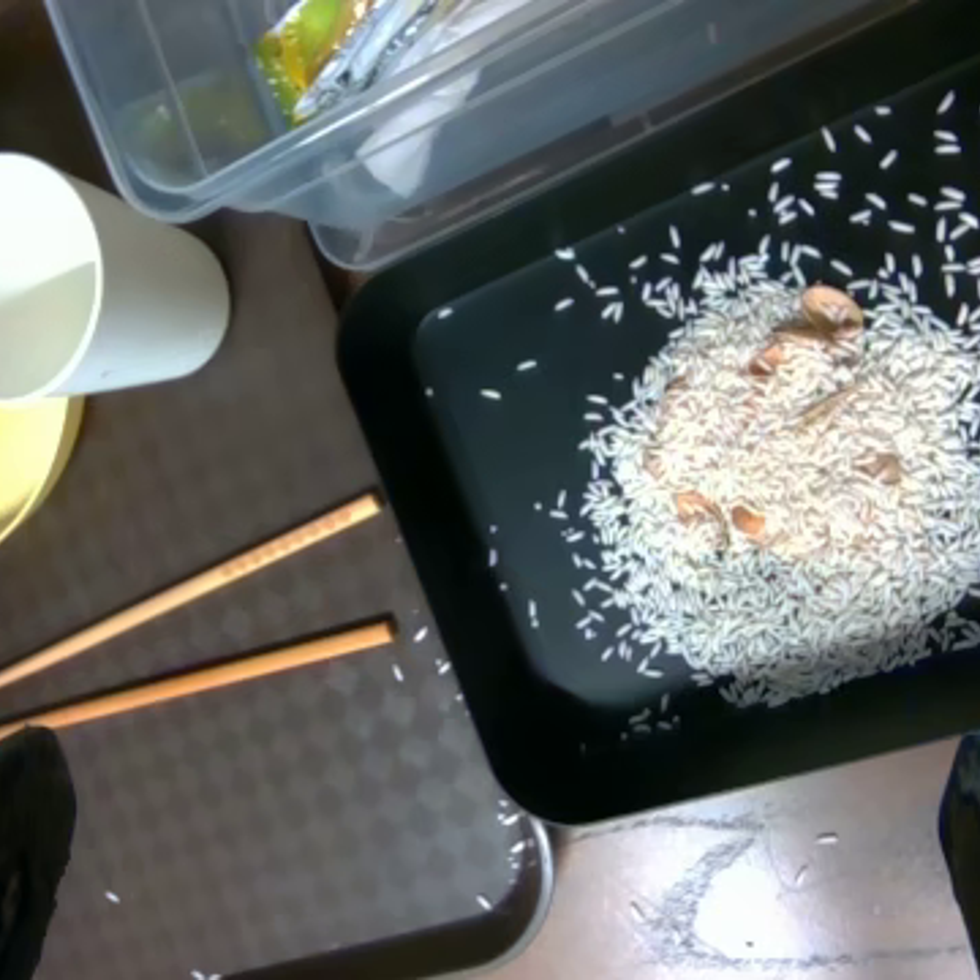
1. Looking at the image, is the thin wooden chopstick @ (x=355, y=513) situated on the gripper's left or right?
Left.
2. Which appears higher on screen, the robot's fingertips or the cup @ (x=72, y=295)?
The cup @ (x=72, y=295).
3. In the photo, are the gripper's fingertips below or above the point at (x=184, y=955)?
Above.
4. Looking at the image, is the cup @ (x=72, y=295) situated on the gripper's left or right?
Left.
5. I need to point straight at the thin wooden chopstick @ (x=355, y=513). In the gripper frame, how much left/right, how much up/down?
5.4cm left and 7.5cm down.
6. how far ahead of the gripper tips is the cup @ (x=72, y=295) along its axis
Approx. 22.4cm.
